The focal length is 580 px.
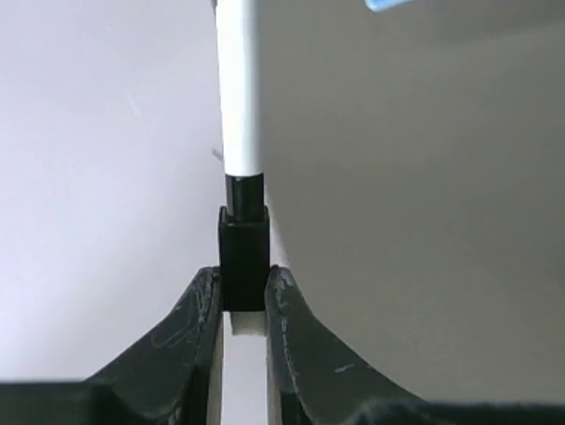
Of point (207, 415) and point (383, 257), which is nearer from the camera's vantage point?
point (207, 415)

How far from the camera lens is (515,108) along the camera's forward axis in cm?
31.3

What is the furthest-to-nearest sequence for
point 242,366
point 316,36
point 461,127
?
1. point 242,366
2. point 316,36
3. point 461,127

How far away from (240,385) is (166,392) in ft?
1.75

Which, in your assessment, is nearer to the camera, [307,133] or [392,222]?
[392,222]

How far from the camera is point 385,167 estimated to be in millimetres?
412

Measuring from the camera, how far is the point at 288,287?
0.428 ft

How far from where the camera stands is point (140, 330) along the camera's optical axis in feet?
1.70

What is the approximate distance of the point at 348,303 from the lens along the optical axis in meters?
0.52

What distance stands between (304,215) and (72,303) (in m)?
0.21

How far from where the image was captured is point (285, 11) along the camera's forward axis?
433 mm

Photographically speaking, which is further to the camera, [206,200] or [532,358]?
[206,200]

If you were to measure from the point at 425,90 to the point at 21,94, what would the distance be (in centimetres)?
30.1

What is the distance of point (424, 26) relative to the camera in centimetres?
34.0

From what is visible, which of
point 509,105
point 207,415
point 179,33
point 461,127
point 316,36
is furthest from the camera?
point 179,33

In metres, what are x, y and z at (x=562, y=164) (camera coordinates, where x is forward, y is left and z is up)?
(0.305, -0.142, 0.024)

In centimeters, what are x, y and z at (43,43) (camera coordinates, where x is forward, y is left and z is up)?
(44.3, 18.8, 13.2)

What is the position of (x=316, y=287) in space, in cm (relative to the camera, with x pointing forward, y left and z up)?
(55.4, -3.1, -7.0)

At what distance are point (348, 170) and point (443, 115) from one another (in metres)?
0.11

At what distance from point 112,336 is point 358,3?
0.34m

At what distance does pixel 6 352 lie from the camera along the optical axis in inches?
17.95

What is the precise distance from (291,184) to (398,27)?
0.641 ft

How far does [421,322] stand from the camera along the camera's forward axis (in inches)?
17.60
